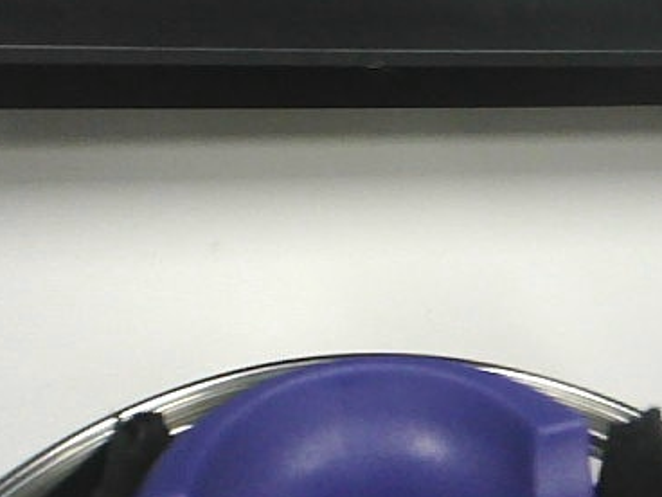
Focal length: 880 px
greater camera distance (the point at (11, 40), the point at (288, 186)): The point at (288, 186)
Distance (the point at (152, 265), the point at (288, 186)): 71 millimetres
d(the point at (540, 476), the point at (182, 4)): 271 millimetres
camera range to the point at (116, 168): 393 millimetres
